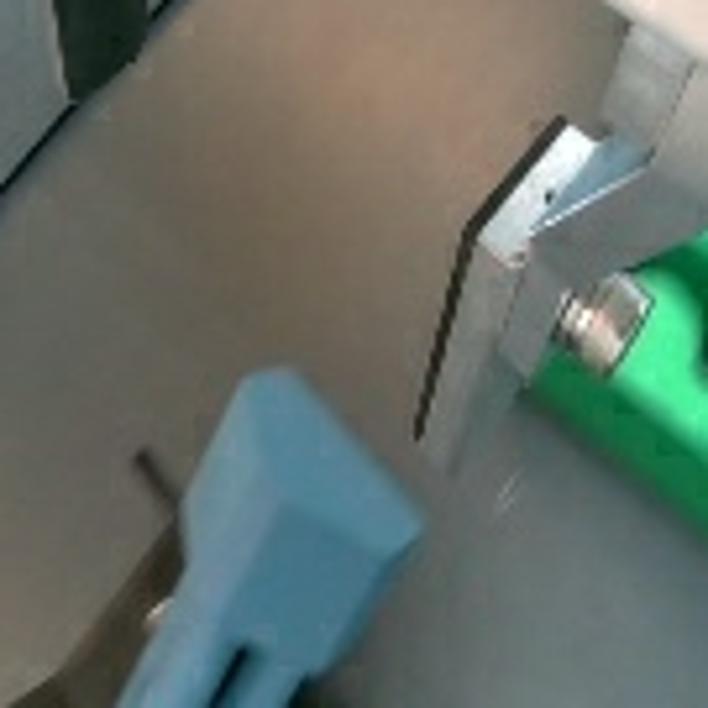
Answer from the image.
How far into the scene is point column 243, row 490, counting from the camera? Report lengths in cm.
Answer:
~23.4 centimeters.
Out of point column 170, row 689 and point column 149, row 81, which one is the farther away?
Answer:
Point column 149, row 81.
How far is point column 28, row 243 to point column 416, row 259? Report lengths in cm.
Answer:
~19.7 centimeters.
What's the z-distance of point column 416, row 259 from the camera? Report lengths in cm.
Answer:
~40.0 centimeters.
